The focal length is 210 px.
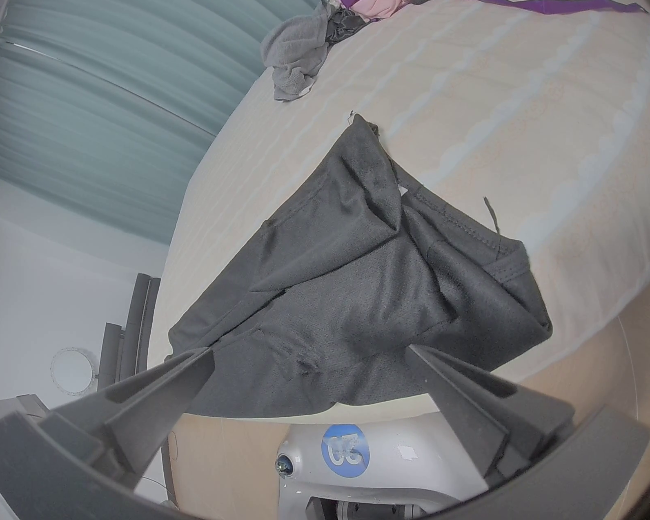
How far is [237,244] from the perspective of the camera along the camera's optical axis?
1.095 feet

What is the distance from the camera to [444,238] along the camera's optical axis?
122 millimetres

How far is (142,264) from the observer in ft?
6.29

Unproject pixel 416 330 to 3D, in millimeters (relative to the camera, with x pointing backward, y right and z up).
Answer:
(-111, 51, -39)

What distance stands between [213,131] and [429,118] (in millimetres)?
1774

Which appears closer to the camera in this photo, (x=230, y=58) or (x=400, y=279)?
(x=400, y=279)

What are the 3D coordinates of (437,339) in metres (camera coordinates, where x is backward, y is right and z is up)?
(-0.105, 0.061, -0.043)

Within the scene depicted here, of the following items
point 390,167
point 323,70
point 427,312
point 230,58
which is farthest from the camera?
point 230,58

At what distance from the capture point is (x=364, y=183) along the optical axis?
17.9cm

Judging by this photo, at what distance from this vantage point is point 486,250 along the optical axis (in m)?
0.10

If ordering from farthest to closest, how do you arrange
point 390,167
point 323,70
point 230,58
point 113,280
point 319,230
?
1. point 113,280
2. point 230,58
3. point 323,70
4. point 319,230
5. point 390,167

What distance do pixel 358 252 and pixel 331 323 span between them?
0.05m

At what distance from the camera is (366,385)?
121mm

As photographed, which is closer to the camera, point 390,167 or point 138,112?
point 390,167

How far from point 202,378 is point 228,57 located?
1732mm

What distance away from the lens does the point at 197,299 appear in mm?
392

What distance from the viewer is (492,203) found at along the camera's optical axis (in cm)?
10.9

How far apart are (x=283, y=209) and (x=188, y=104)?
1.66 meters

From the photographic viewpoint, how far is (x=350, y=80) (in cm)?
25.2

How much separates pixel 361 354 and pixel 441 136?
17.0cm

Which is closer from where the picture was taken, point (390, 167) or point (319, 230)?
point (390, 167)

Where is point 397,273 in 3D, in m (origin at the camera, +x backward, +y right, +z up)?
(-0.128, 0.045, -0.008)

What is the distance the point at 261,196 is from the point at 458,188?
282 mm
